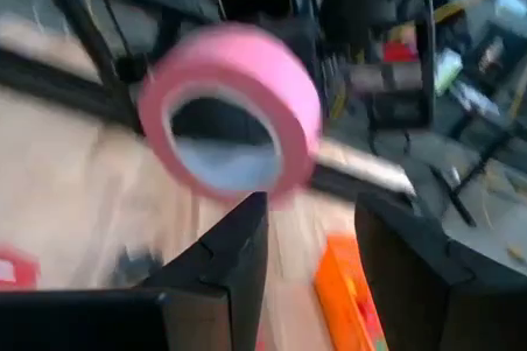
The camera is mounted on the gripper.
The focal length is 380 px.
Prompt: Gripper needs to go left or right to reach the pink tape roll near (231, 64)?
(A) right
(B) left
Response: B

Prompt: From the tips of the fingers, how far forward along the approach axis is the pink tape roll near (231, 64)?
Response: 0.8 centimetres.

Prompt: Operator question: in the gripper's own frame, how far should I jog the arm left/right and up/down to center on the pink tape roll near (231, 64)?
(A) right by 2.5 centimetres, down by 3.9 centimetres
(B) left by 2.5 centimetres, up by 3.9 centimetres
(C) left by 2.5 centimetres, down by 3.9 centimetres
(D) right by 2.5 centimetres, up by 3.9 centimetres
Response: B

